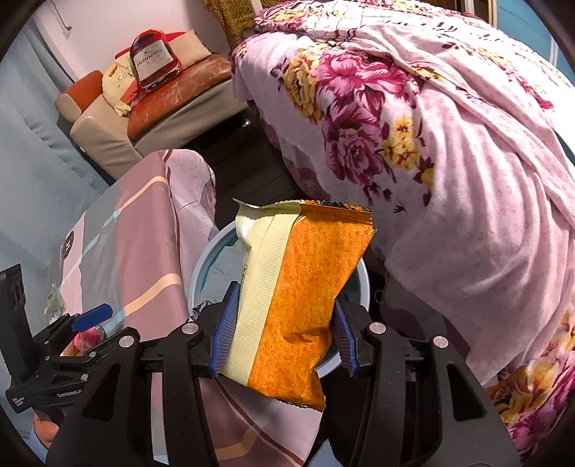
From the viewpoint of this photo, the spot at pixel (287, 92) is 0.325 meters away.
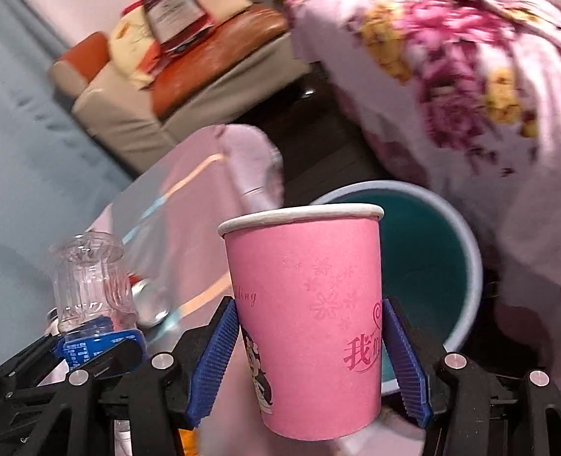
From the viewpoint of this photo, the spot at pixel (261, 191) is 0.541 meters away.
